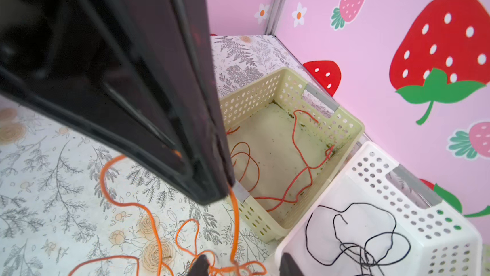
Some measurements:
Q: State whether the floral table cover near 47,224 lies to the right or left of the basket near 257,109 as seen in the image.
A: left
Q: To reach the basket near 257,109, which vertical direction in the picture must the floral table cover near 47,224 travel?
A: up
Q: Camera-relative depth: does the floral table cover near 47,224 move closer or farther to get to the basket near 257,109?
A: farther
